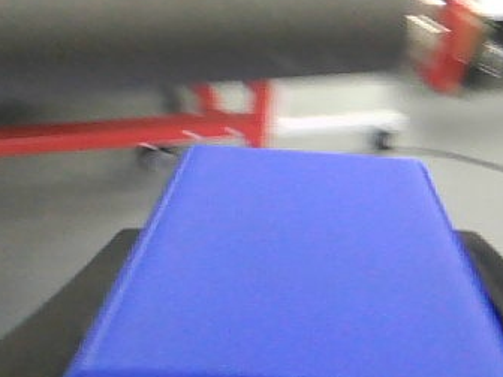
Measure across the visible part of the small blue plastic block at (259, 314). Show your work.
Actual span ~ 4.7 cm
Edge pixels: (101, 314), (493, 314)
Span in the image = 493 - 101 = 392 px
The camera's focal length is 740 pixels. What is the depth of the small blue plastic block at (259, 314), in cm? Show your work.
Depth = focal length * actual span / span in the image = 740 * 4.7 / 392 = 8.9 cm
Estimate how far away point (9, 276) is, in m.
1.25
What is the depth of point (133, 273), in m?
0.09
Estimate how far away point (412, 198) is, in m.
0.12
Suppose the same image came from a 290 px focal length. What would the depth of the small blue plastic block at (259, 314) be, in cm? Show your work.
Depth = focal length * actual span / span in the image = 290 * 4.7 / 392 = 3.5 cm
